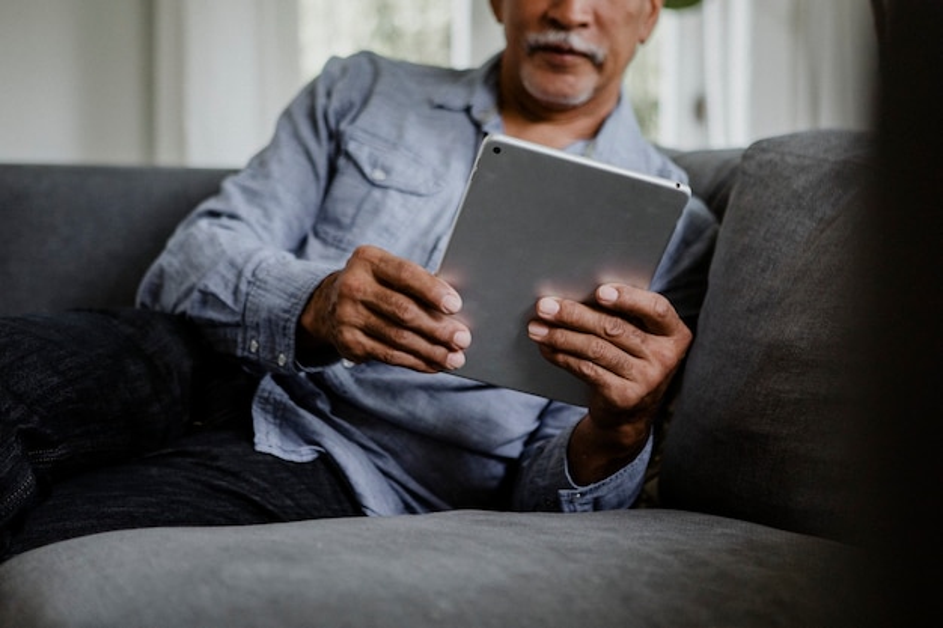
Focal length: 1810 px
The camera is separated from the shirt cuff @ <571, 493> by 1.6 m.
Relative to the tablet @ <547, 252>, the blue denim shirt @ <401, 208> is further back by 0.4 m.
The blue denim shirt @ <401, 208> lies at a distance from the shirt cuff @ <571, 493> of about 0.4 m.
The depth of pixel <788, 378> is 1.4 m.
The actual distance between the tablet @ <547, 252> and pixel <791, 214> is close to 0.2 m.
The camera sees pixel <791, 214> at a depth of 1.5 m.
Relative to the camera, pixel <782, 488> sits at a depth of 1.4 m.
